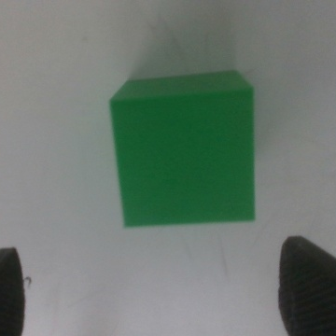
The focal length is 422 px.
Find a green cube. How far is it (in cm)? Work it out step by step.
Pixel: (185, 147)
Edges: (116, 151), (254, 145)
Span in the image = sqrt((254 - 116)^2 + (151 - 145)^2) = 138 px
True span ≈ 4.7 cm
Depth = focal length * true span / span in the image = 422 * 4.7 / 138 = 14.4 cm
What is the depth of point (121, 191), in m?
0.150
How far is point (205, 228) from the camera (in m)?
0.206
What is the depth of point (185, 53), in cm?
18.1
